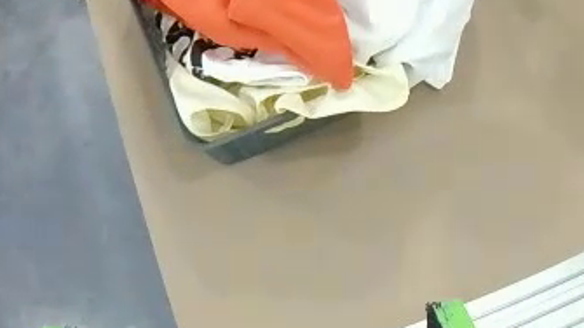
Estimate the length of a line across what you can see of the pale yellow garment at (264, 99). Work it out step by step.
Real size ≈ 19.9 cm
Opposite edges: (174, 97), (404, 104)
Size in the image = √((404 − 174)² + (104 − 97)²) = 230 px
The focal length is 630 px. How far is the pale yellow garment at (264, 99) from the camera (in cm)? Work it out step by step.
Distance from the camera = focal length × real size / size in the image = 630 × 19.9 / 230 = 54.5 cm
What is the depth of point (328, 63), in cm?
50.5
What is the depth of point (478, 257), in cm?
61.3
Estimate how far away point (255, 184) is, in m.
0.667
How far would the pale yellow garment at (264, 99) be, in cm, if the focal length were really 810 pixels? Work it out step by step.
Distance from the camera = focal length × real size / size in the image = 810 × 19.9 / 230 = 70.1 cm
